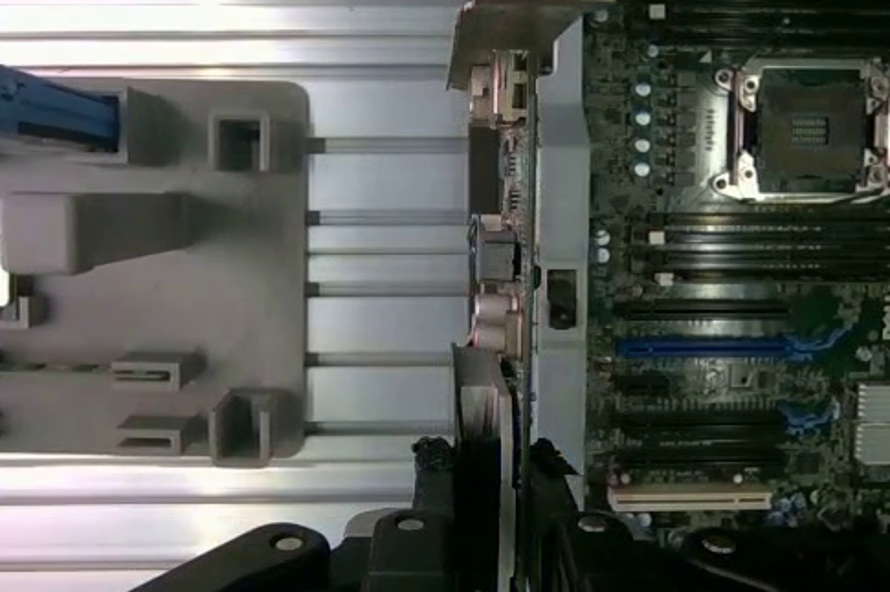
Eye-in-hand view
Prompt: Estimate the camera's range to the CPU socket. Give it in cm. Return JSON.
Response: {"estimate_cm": 38.0}

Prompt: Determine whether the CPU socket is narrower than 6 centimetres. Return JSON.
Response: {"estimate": false}

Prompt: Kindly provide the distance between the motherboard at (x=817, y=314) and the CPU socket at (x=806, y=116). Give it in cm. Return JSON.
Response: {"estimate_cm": 10.7}

